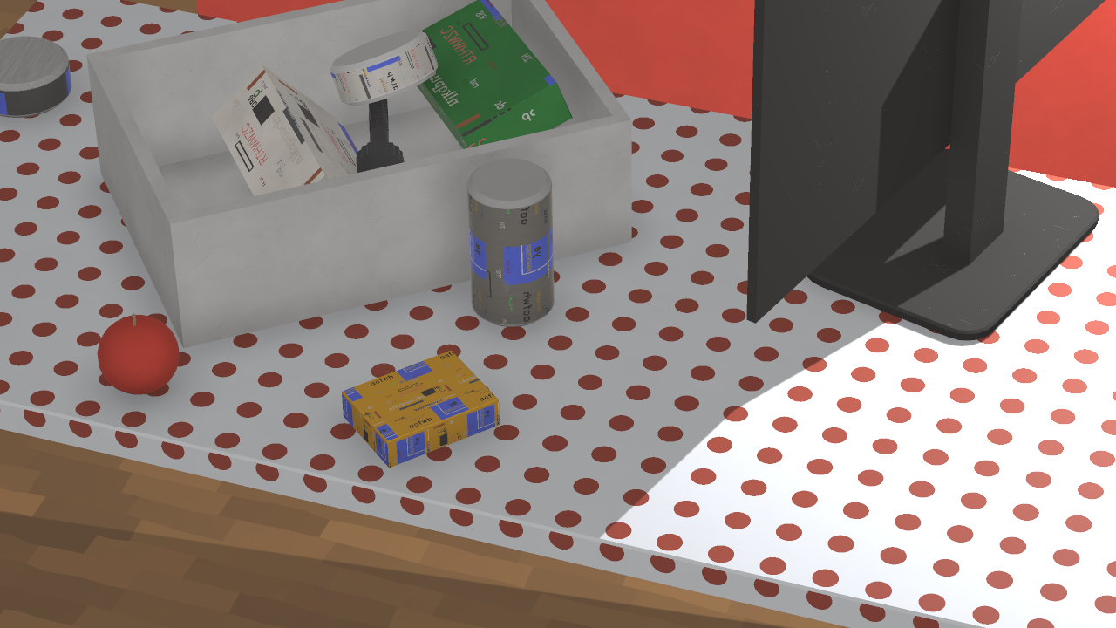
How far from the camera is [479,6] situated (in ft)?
8.948

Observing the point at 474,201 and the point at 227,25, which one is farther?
the point at 227,25

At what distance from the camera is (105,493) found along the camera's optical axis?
349.9cm

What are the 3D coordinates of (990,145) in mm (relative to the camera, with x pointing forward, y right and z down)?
(2540, 342, -133)

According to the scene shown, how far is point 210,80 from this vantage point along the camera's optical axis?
2.701m

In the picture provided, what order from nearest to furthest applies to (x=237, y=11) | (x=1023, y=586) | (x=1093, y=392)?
(x=1023, y=586) < (x=1093, y=392) < (x=237, y=11)

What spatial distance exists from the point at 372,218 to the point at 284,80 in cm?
24.9

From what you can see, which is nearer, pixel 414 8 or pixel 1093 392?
pixel 1093 392

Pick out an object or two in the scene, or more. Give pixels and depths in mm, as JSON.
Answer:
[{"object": "can", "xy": [384, 67], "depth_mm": 2603}]

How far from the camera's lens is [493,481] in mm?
2398

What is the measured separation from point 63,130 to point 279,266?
0.355m

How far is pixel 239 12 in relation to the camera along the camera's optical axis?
3306 millimetres

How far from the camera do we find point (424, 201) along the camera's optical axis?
2.538 m

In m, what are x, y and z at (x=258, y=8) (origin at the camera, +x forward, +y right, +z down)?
(3.294, -0.306, -0.313)

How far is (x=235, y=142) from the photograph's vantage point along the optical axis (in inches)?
103.17

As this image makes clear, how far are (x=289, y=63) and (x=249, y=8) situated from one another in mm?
594

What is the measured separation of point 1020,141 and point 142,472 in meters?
1.063

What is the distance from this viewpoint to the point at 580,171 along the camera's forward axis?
2577 millimetres
